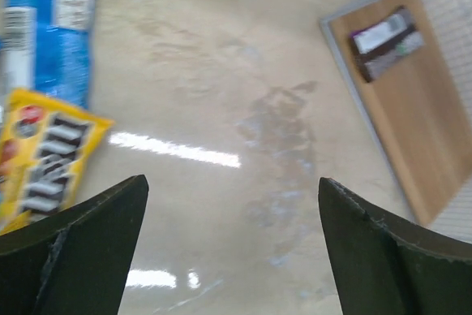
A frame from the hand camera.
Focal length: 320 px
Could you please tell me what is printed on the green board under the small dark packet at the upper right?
The surface under that small dark packet is actually brown, and no printing can be made out on it.
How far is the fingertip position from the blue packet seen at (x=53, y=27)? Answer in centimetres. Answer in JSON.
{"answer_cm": 19}
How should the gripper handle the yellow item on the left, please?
Grip it gently, without crushing it
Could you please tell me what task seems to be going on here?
Picking up or sorting packaged items
